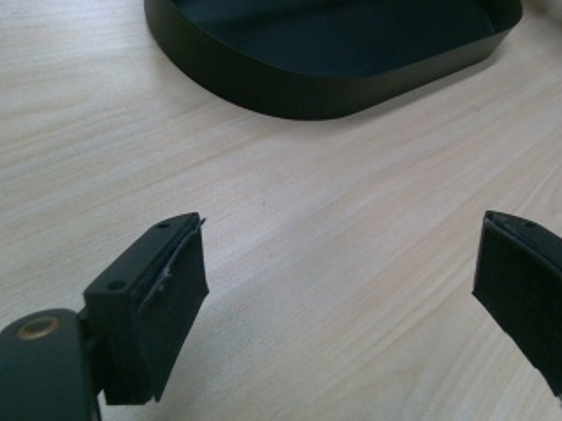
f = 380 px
pixel column 445, row 346 distance from viewpoint (meters) = 0.155
range to pixel column 376, row 178 (meters) = 0.192
depth at pixel column 529, row 369 (meters) = 0.160
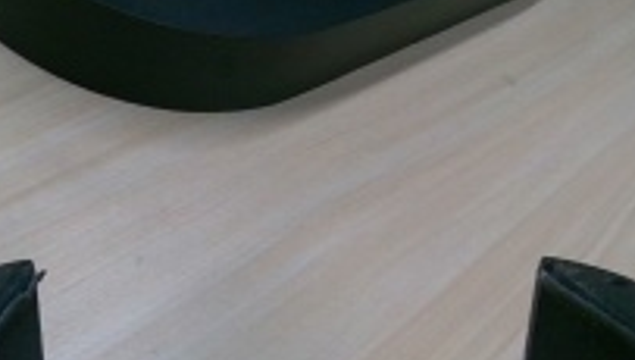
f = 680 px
pixel column 542, row 148 distance from viewpoint (meters) = 0.261
range to pixel column 370, row 61 (meters) = 0.248
depth at pixel column 233, row 82 (meters) = 0.196
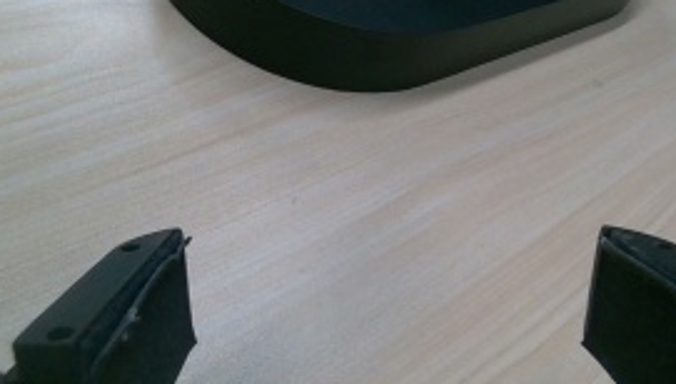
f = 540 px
pixel column 555, row 28 distance from viewpoint (meters) = 0.262
range to pixel column 130, row 200 (meters) = 0.155
depth at pixel column 56, row 258 (meters) = 0.140
